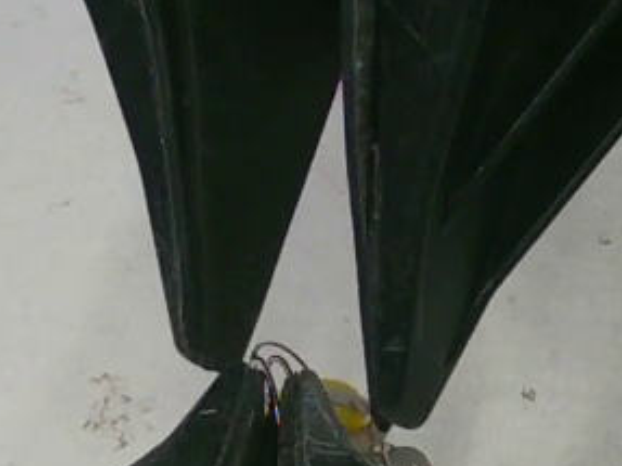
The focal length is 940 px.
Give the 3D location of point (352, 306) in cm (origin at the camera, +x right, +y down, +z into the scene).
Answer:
(1.7, 3.0, 37.6)

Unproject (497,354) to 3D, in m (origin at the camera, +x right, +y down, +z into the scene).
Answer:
(0.069, 0.045, 0.348)

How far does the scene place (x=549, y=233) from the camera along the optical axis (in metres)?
0.382

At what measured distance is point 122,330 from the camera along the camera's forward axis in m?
0.392

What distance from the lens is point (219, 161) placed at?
0.169 metres

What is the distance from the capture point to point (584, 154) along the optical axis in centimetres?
16.5

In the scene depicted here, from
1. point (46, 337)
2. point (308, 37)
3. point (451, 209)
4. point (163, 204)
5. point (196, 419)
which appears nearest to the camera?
point (196, 419)

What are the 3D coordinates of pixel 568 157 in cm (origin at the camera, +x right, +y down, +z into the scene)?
(4.5, -1.3, 16.5)

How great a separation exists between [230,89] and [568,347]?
0.711 feet

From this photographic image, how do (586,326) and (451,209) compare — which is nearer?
(451,209)

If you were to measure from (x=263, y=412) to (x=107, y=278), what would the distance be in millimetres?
293

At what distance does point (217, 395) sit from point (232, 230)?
0.175 feet

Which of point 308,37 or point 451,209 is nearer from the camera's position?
point 451,209

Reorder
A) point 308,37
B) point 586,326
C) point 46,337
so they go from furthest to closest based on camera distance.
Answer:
point 46,337 > point 586,326 > point 308,37

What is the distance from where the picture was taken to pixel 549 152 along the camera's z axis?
165 mm

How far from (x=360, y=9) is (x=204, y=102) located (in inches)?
1.61

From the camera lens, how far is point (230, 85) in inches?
6.65

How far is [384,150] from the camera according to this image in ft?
0.453

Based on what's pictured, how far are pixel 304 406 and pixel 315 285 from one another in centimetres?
26.8

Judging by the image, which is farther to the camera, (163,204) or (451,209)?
(163,204)

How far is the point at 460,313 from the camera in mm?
158

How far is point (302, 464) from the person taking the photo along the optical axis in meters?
0.099

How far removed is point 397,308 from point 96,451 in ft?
0.790
